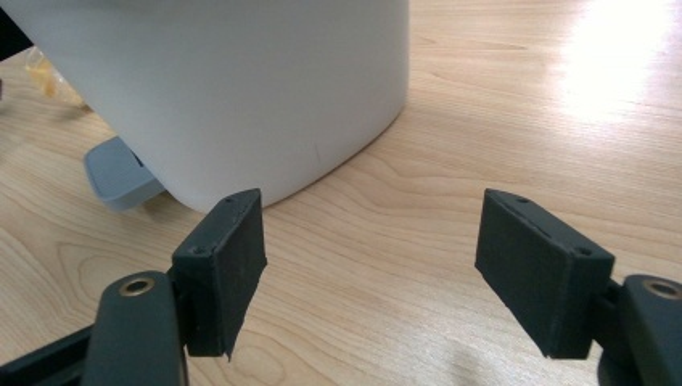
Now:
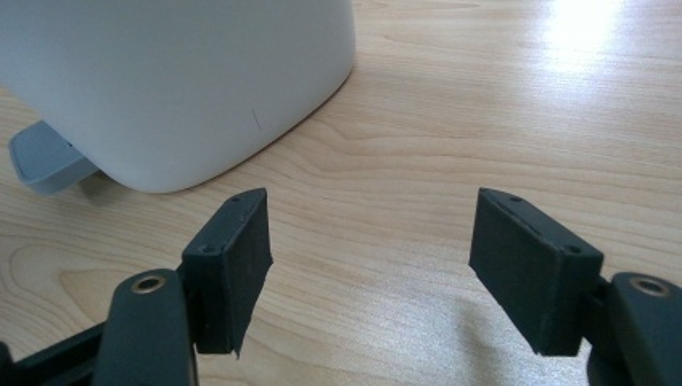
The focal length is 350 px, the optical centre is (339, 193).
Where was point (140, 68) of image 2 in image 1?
[225, 106]
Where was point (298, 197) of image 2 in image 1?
[354, 230]
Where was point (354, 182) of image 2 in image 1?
[409, 220]
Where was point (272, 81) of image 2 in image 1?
[335, 118]
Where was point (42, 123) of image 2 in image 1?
[117, 139]
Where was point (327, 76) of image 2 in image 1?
[382, 113]
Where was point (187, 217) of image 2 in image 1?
hidden
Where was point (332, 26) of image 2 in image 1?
[392, 68]
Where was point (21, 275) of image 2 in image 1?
[90, 285]
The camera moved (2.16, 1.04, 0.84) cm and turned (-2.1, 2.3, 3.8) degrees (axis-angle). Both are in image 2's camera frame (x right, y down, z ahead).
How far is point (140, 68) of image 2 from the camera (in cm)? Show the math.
In image 1: (225, 106)
Lens distortion: small
Without the rotation = (225, 106) rotated by (2.1, -2.3, -3.8) degrees = (202, 99)
Parallax in x = 202 − 140 = 62 px
Pixels from centre = 202 − 339 = -137 px
Depth = (focal length × move right − pixels from centre × move ahead) / parallax = (350 × 2.16 − (-137) × 0.84) / 62 = (756 − (-115.08)) / 62 = 871.08 / 62 = 14.0 cm
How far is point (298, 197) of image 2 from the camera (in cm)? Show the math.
In image 1: (354, 230)
Lens distortion: small
Without the rotation = (354, 230) rotated by (2.1, -2.3, -3.8) degrees = (342, 216)
Parallax in x = 342 − 298 = 44 px
Pixels from centre = 342 − 339 = 3 px
Depth = (focal length × move right − pixels from centre × move ahead) / parallax = (350 × 2.16 − 3 × 0.84) / 44 = (756 − 2.52) / 44 = 753.48 / 44 = 17.1 cm
